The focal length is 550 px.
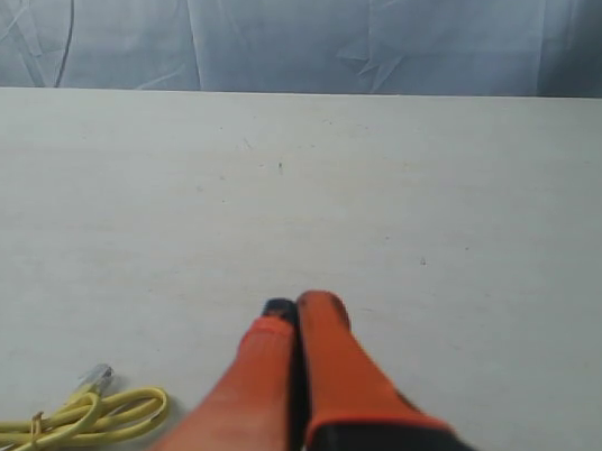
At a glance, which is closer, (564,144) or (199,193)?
(199,193)

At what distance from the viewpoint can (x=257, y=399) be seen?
0.079m

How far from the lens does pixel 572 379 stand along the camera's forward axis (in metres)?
0.330

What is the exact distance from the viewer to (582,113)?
1.983ft

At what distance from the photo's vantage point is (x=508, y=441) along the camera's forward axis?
0.300 meters

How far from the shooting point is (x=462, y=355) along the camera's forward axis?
0.345 meters

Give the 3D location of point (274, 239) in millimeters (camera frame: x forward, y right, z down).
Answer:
(437, -21, 11)

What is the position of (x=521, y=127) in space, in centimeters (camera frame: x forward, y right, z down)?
(58.3, 23.1, -10.3)

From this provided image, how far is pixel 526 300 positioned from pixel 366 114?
0.300 m

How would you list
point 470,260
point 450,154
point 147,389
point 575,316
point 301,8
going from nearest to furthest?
point 147,389, point 575,316, point 470,260, point 450,154, point 301,8

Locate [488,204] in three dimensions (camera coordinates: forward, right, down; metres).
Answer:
(0.470, 0.157, -0.018)

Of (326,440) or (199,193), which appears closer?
(326,440)

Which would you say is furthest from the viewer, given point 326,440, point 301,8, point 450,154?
point 301,8

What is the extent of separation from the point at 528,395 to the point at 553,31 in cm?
52.6

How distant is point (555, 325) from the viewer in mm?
363

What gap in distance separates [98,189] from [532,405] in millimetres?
385

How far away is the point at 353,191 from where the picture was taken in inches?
19.30

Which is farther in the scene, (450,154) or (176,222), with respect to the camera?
(450,154)

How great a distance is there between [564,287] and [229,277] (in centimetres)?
23.3

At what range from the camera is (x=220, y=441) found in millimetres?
69

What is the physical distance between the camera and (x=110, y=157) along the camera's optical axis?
54.5 cm

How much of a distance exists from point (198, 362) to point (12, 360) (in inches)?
4.50

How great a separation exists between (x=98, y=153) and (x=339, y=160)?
243mm
